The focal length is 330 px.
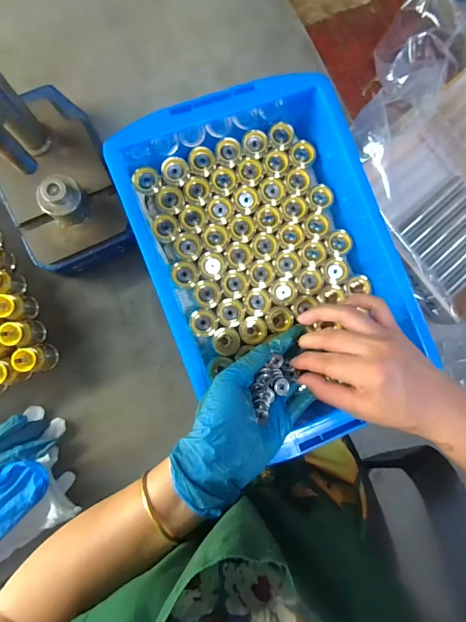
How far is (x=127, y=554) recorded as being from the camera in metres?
0.26

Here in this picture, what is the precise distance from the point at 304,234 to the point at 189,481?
10.90 inches

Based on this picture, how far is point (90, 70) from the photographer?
0.43 metres

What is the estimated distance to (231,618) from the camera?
195 millimetres

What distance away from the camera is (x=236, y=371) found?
295mm

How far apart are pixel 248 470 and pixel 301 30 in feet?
1.79

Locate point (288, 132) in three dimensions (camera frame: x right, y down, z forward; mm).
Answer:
(63, -203, 379)

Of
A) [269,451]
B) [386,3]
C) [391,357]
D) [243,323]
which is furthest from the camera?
[386,3]

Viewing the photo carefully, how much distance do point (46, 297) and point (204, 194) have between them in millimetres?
234

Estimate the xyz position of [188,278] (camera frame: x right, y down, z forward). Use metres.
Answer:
(-0.050, -0.036, 0.371)

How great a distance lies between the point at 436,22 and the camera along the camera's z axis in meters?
0.40

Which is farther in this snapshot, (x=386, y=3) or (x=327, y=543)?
(x=386, y=3)

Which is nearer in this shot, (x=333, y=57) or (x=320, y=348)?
(x=320, y=348)

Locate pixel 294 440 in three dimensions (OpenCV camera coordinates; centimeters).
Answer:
(6.0, 12.5, 32.3)

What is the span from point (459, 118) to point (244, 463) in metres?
0.48

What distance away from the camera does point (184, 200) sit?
14.64 inches

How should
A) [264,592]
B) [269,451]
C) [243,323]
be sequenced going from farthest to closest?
[243,323] > [269,451] > [264,592]

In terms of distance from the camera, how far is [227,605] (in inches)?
7.95

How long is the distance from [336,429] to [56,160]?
1.387 feet

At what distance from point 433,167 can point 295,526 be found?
1.555ft

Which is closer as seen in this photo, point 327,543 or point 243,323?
point 327,543

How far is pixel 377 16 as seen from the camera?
465 mm

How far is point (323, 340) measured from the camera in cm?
29.0
